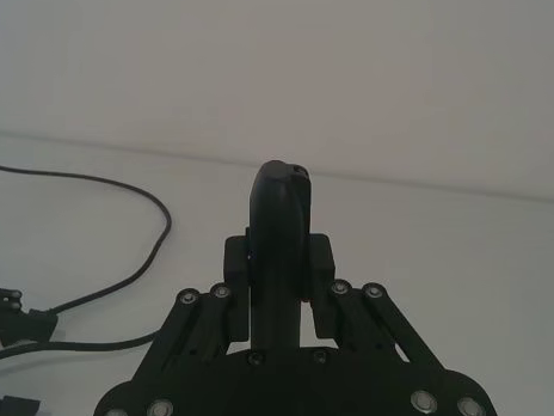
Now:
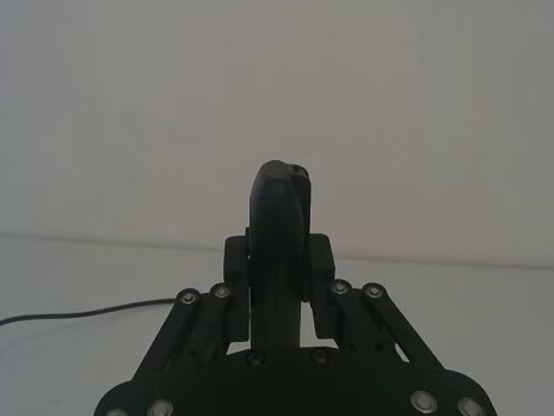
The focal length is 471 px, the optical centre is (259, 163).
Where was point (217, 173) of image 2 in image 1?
[149, 73]
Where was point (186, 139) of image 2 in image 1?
[120, 35]
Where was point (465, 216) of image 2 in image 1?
[377, 135]
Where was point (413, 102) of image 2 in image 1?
[340, 18]
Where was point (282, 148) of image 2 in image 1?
[213, 53]
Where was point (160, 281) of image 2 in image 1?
[84, 171]
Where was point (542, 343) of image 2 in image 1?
[421, 244]
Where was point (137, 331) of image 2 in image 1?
[57, 212]
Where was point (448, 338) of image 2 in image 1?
[342, 235]
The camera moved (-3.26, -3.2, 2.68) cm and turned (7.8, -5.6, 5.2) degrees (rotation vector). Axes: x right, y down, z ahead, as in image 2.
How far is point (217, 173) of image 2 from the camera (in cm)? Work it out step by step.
Same point in image 1: (149, 73)
Lens distortion: small
With the camera's turn undone = (149, 73) rotated by (-7.8, 5.6, -5.2) degrees = (193, 147)
Parallax in y = 147 - 173 = -26 px
Pixels from centre = 147 - 163 = -16 px
Depth = (focal length * move down - pixels from centre * move ahead) / parallax = (471 * (-3.2) - (-16) * 2.68) / (-26) = (-1507.2 - (-42.88)) / (-26) = -1464.32 / (-26) = 56.3 cm
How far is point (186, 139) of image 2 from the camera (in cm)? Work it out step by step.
Same point in image 1: (120, 35)
Lens distortion: small
With the camera's turn undone = (120, 35) rotated by (-7.8, 5.6, -5.2) degrees = (164, 114)
Parallax in y = 114 - 139 = -25 px
Pixels from centre = 114 - 163 = -49 px
Depth = (focal length * move down - pixels from centre * move ahead) / parallax = (471 * (-3.2) - (-49) * 2.68) / (-25) = (-1507.2 - (-131.32)) / (-25) = -1375.88 / (-25) = 55.0 cm
